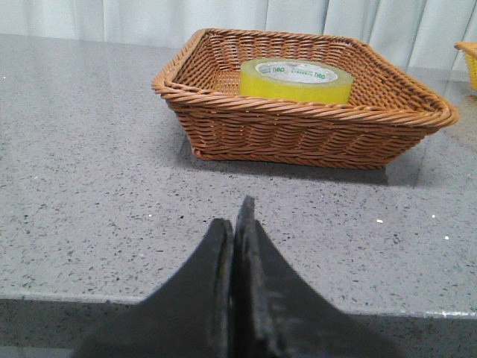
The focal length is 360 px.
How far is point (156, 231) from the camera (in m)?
0.231
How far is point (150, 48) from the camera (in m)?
0.723
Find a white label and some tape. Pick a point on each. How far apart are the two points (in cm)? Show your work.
White label: pixel (299, 72), depth ≈ 40.4 cm
Tape: pixel (311, 85), depth ≈ 32.2 cm
Difference across the image ≈ 3.1 cm
Depth difference = 40.4 - 32.2 = 8.2 cm
Straight-line distance = sqrt(difference across the image^2 + depth difference^2) = sqrt(3.1^2 + 8.2^2) = 8.8 cm
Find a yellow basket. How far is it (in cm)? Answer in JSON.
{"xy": [466, 46], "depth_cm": 58.4}
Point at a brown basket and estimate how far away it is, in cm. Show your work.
Location: (391, 111)
Opposite edges: (155, 90), (454, 108)
Size in pixels = sqrt((454 - 155)^2 + (108 - 90)^2) = 300 px
True size ≈ 23.3 cm
Depth = focal length * true size / size in pixels = 360 * 23.3 / 300 = 28.0 cm
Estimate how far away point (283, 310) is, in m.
0.067
